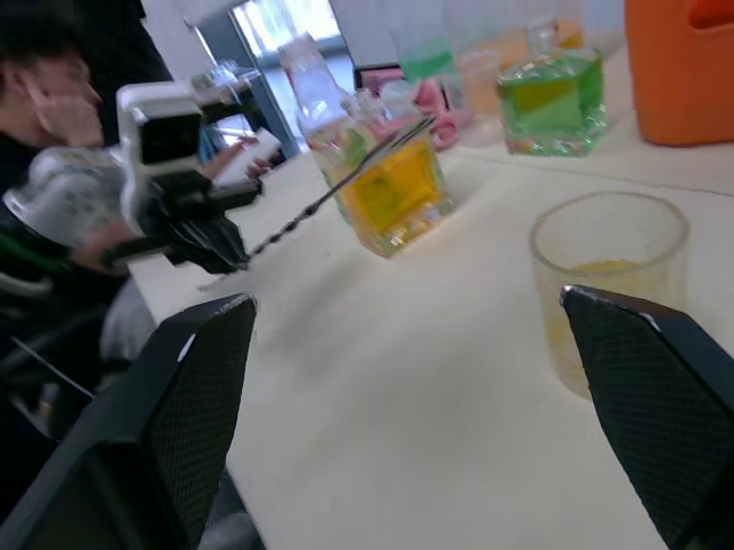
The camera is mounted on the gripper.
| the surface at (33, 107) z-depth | 774 mm. |
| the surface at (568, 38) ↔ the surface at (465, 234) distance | 329 mm. |
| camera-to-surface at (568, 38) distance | 551 mm. |
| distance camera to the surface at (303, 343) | 373 mm. |
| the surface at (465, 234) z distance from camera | 418 mm. |
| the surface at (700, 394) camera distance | 61 mm. |
